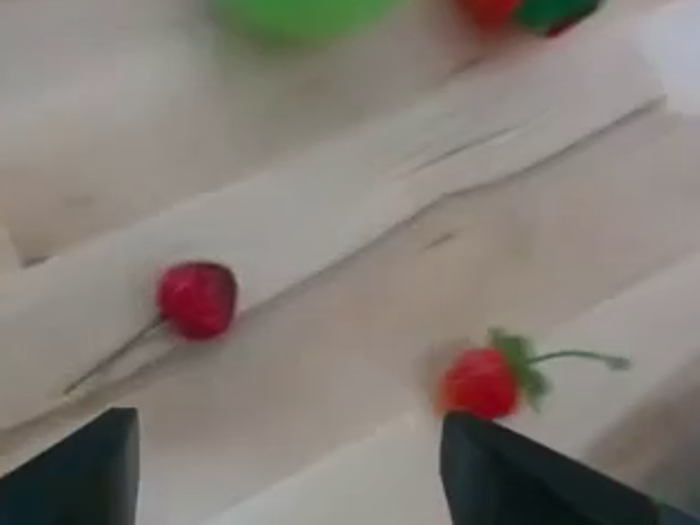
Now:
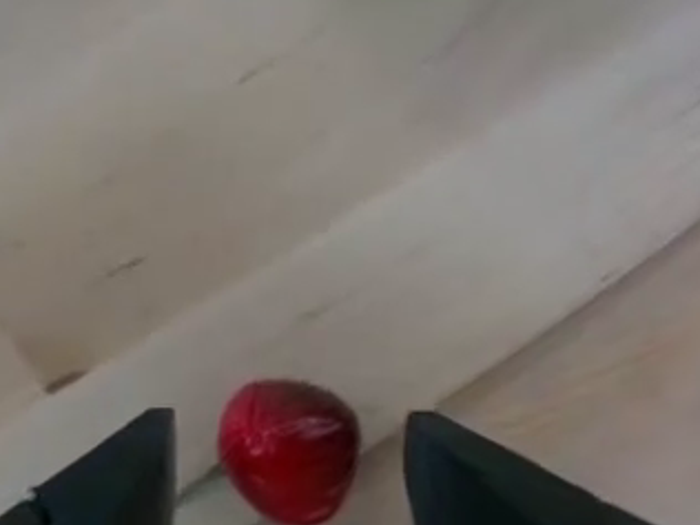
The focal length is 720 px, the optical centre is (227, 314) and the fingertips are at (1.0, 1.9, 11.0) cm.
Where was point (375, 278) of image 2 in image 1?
[223, 229]
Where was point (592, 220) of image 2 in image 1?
[337, 220]
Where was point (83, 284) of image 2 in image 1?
[56, 206]
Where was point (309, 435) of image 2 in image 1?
[214, 288]
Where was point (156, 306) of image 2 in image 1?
[97, 226]
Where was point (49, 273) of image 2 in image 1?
[37, 197]
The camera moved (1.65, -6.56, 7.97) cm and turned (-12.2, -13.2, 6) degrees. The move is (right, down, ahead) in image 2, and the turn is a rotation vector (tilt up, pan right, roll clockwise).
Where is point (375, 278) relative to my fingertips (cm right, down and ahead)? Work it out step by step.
In image 1: (223, 229)
Lens distortion: small
Without the rotation = (223, 229) rotated by (12.2, 13.2, -6) degrees = (378, 54)
Disparity in y = 54 - 278 = -224 px
Pixels from centre = 54 - 314 = -260 px
Depth = (focal length * move down - pixels from centre * move ahead) / disparity = (720 * (-6.56) - (-260) * 7.97) / (-224) = (-4723.2 - (-2072.2)) / (-224) = -2651 / (-224) = 11.8 cm
Right of the camera = (x - centre x) * depth / focal length = (375 - 227) * 11.8 / 720 = 2.4 cm
Down from the camera = (y - centre y) * depth / focal length = (278 - 314) * 11.8 / 720 = -0.6 cm
Offset = (right, down, depth) - fingertips = (2.4, -0.6, 11.8) - (1.0, 1.9, 11.0) = (1.4, -2.5, 0.8) cm
Would closing now pinch that exact spot? no
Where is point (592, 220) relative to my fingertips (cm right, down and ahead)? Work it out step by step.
In image 1: (337, 220)
Lens distortion: small
Without the rotation = (337, 220) rotated by (12.2, 13.2, -6) degrees = (508, 23)
Disparity in y = 23 - 220 = -197 px
Pixels from centre = 23 - 314 = -291 px
Depth = (focal length * move down - pixels from centre * move ahead) / disparity = (720 * (-6.56) - (-291) * 7.97) / (-197) = (-4723.2 - (-2319.27)) / (-197) = -2403.93 / (-197) = 12.2 cm
Right of the camera = (x - centre x) * depth / focal length = (592 - 227) * 12.2 / 720 = 6.2 cm
Down from the camera = (y - centre y) * depth / focal length = (220 - 314) * 12.2 / 720 = -1.6 cm
Offset = (right, down, depth) - fingertips = (6.2, -1.6, 12.2) - (1.0, 1.9, 11.0) = (5.2, -3.5, 1.2) cm
Would closing now pinch that exact spot? no
